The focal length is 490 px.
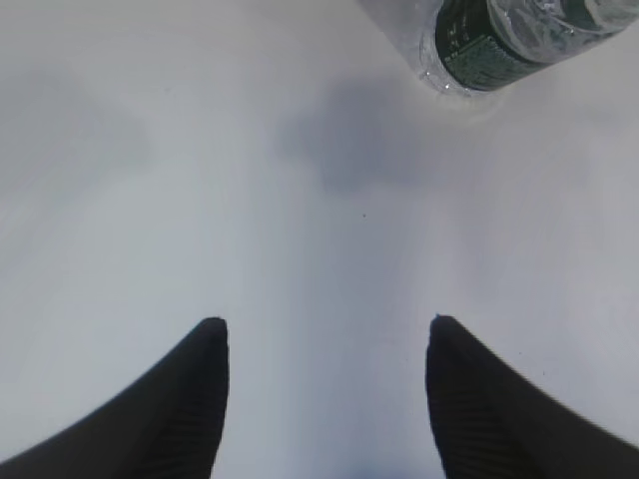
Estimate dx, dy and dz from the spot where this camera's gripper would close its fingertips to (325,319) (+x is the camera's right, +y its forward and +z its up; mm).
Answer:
(1, 182, -24)

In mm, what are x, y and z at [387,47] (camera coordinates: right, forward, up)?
(43, 308, 110)

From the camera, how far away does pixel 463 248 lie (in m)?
0.321

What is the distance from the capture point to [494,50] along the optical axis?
24.2cm

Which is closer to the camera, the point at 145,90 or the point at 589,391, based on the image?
the point at 145,90

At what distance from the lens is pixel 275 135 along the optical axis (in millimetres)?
294

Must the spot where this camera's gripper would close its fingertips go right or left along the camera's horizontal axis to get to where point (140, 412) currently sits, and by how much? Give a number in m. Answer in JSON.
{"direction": "left", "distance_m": 0.031}

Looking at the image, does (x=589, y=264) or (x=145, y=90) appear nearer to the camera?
(x=145, y=90)

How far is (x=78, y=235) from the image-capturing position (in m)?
0.273

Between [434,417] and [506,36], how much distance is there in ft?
0.612

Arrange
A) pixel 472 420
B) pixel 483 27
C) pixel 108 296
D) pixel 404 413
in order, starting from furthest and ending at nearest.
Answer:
pixel 404 413, pixel 108 296, pixel 483 27, pixel 472 420

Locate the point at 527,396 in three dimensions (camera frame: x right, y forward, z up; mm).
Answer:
(35, 83, -29)

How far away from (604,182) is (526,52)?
0.157m

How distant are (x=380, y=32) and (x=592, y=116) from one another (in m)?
0.159

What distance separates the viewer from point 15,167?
266mm

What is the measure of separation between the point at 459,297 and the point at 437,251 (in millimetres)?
34

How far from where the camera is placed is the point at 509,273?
328 millimetres

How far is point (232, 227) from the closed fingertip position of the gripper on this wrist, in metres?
0.182

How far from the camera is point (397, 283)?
31.2cm

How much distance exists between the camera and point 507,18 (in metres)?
0.224

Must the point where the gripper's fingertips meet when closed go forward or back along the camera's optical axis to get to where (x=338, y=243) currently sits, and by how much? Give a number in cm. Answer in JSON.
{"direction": "forward", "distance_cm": 18.4}

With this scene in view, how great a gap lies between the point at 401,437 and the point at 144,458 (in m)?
0.278

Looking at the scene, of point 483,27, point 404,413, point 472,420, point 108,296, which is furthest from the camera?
point 404,413

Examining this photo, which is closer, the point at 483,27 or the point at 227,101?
the point at 483,27

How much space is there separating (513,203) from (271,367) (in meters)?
0.190

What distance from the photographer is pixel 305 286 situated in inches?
11.79

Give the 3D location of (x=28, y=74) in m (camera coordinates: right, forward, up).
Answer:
(-0.157, 0.267, 0.080)
